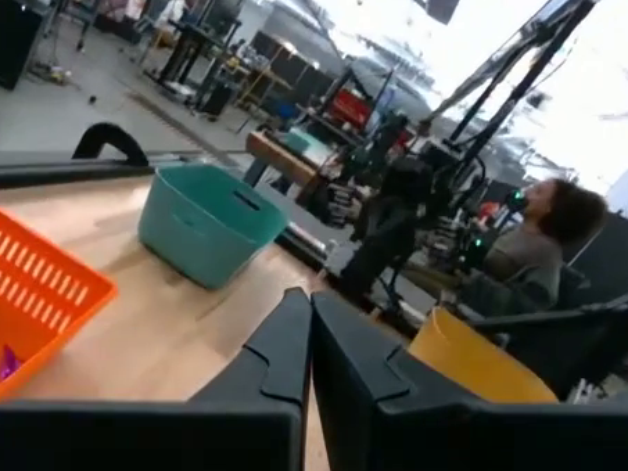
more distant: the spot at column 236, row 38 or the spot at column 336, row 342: the spot at column 236, row 38
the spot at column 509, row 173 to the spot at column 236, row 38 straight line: 3.49 meters
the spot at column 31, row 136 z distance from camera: 2.61 meters
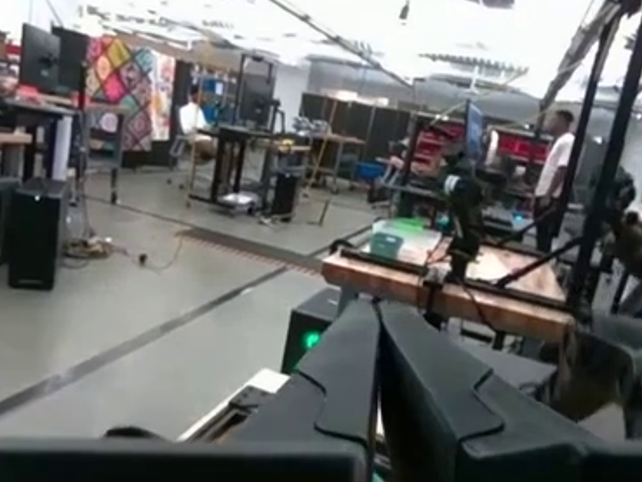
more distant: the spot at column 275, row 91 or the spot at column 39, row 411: the spot at column 275, row 91
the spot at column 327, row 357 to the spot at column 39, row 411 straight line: 2.51 meters
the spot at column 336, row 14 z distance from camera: 5.82 meters
